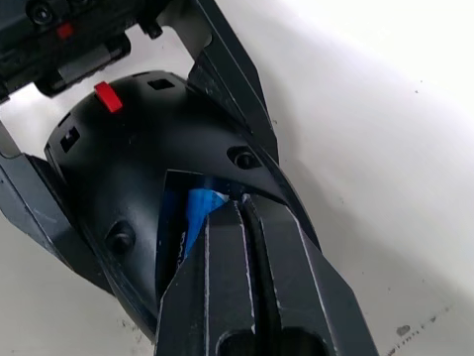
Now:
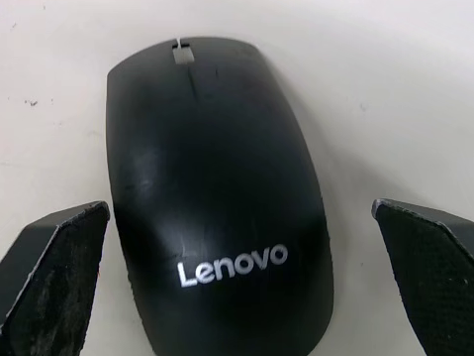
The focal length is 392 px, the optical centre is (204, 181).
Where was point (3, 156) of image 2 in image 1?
out of view
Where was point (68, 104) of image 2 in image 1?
out of view
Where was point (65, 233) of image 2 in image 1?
on the gripper
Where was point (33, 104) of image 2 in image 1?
out of view
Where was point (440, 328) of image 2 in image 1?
on the gripper
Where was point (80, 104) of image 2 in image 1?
out of view
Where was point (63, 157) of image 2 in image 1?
out of view
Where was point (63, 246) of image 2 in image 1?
on the gripper
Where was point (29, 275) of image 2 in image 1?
on the gripper
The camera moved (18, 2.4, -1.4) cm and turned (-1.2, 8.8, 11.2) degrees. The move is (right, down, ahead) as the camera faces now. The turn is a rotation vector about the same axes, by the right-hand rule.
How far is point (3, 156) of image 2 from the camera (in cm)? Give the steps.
Match in image 1: out of view, so can't triangulate
Estimated depth ≈ 13.4 cm
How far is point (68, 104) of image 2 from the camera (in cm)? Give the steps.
Match in image 1: out of view, so can't triangulate
Estimated depth ≈ 14.3 cm
